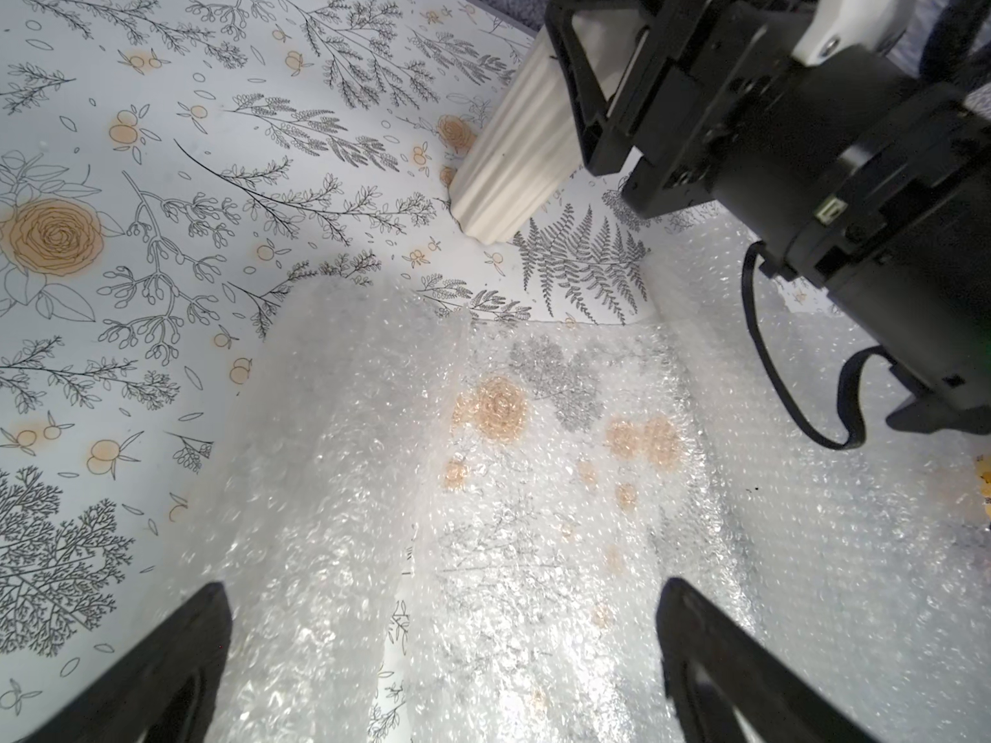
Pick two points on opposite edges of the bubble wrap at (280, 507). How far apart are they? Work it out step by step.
Real size ≈ 8.5 cm
Edges: (201, 486), (405, 542)
Size in the image = √((405 − 201)² + (542 − 486)²) = 212 px
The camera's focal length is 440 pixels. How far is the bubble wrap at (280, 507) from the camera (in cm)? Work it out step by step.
Depth = focal length × real size ÷ size in the image = 440 × 8.5 ÷ 212 = 17.6 cm
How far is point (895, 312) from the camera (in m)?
0.125
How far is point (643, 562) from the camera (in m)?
0.311
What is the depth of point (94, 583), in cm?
19.3
